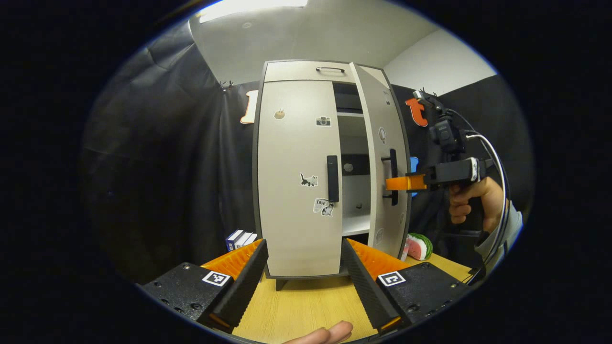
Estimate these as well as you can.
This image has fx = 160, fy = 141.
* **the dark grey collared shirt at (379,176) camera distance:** no dark grey collared shirt in this image
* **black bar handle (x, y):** (332,178)
